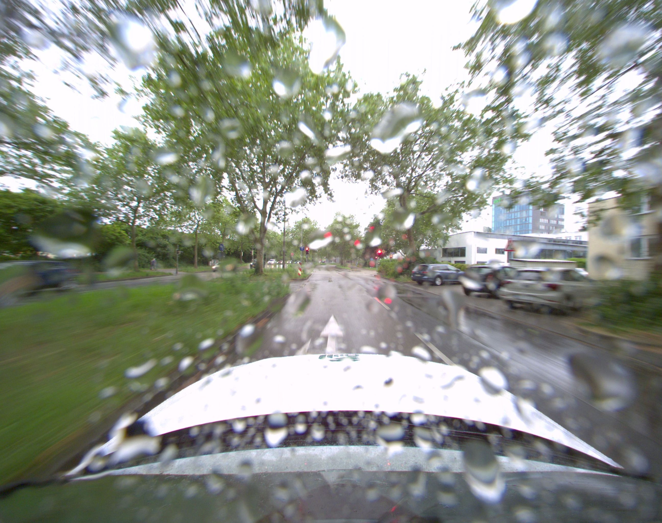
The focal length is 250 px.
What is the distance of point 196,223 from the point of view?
1522 inches

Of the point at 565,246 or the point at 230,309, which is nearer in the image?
the point at 230,309

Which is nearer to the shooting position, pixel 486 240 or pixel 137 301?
pixel 137 301

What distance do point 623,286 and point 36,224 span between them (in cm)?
3463

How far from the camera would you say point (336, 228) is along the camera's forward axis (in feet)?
210

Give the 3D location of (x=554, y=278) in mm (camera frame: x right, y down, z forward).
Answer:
(6721, 554, 7624)

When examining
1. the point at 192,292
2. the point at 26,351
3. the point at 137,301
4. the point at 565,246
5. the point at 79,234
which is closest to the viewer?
the point at 26,351

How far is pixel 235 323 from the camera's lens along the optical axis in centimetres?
506

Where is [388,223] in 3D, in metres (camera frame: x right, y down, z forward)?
(11.52, -7.78, 54.02)

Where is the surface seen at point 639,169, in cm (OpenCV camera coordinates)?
(889, -262, 725)

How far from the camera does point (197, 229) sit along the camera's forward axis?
120ft

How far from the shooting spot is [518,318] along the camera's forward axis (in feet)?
23.4

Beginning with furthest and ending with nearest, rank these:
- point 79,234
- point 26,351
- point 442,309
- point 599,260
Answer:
point 79,234 > point 599,260 > point 442,309 > point 26,351

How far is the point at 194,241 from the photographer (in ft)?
127

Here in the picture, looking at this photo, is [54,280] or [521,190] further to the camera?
[54,280]

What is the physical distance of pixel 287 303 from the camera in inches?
389

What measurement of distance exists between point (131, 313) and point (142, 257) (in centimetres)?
3568

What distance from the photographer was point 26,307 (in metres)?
6.28

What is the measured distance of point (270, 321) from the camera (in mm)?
6688

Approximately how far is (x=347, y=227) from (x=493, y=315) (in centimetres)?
5580

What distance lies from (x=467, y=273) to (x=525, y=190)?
4519mm

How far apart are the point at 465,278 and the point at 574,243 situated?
76.7 metres

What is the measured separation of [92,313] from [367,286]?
482 inches
